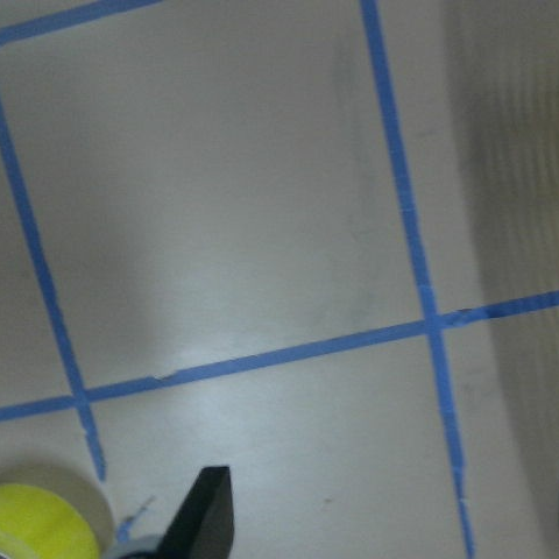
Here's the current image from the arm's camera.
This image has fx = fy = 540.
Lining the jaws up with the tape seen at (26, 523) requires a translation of 22 cm left and 12 cm down.
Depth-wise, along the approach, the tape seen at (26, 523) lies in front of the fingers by 17 cm.
